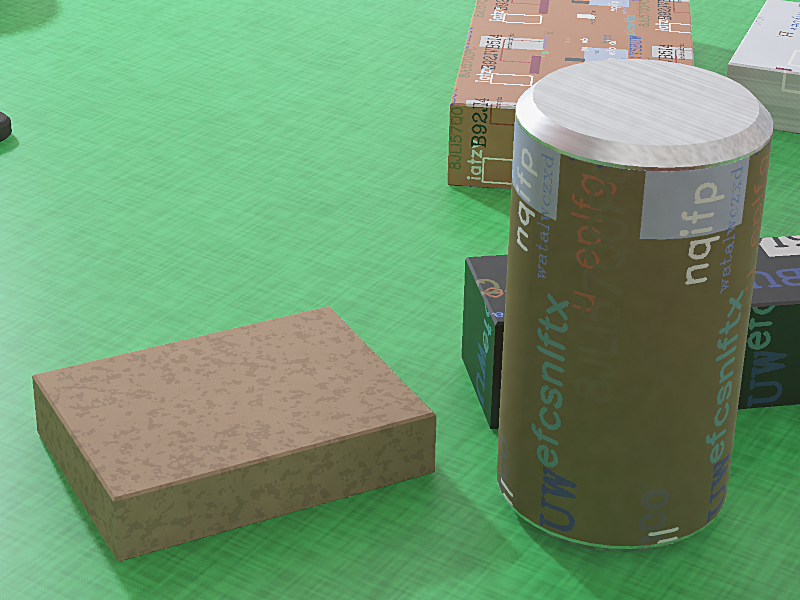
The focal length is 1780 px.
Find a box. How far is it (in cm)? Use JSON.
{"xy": [230, 429], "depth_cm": 50.2}
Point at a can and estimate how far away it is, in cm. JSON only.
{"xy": [628, 299], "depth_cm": 44.8}
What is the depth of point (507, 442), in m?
0.496
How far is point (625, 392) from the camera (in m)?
0.461
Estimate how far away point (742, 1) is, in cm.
89.4
